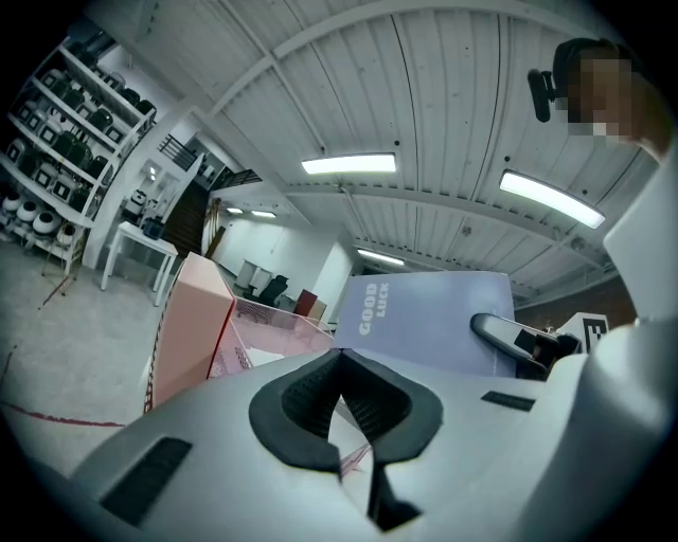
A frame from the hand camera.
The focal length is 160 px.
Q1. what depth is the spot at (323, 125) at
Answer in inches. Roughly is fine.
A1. 61 in.

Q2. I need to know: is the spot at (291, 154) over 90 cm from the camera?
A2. Yes.

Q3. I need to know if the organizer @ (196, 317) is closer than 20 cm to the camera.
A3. Yes.

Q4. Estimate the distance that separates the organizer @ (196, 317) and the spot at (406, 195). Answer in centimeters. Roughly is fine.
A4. 244 cm.

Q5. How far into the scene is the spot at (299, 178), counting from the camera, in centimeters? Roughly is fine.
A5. 278 cm.

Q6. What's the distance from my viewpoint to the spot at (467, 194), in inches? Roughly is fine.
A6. 62 in.

